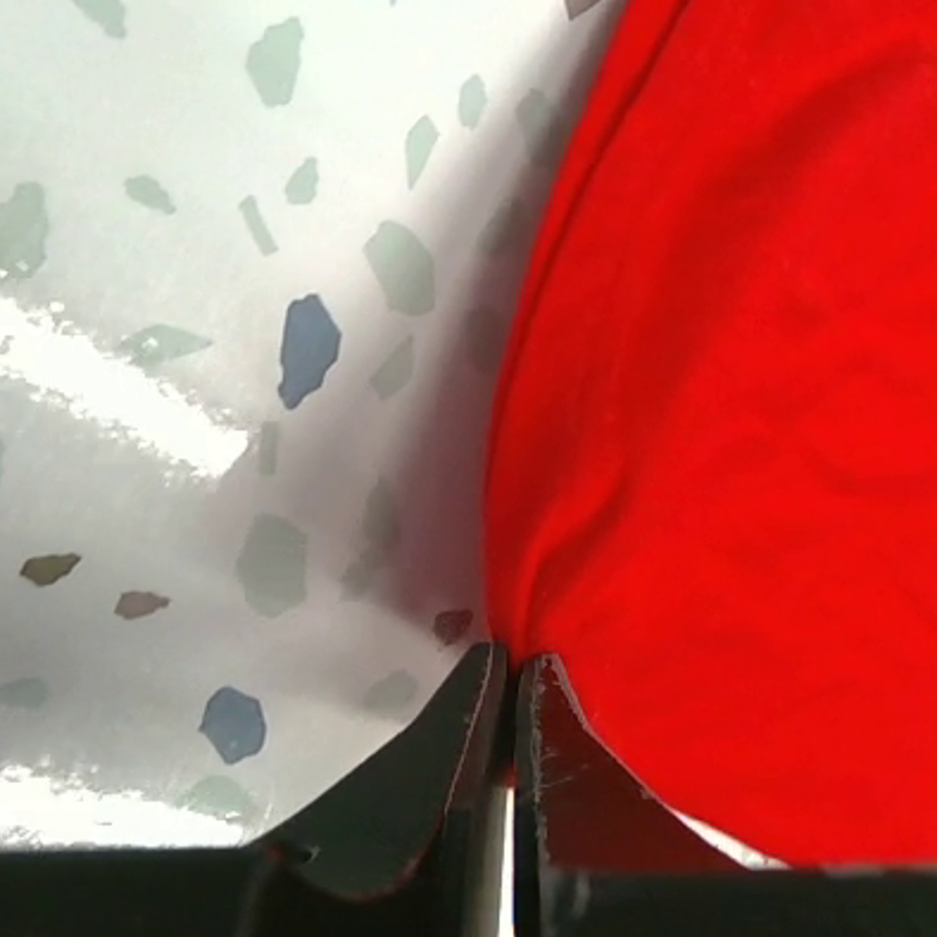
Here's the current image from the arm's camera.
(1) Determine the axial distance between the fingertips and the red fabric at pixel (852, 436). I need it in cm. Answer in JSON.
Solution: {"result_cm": 14.7}
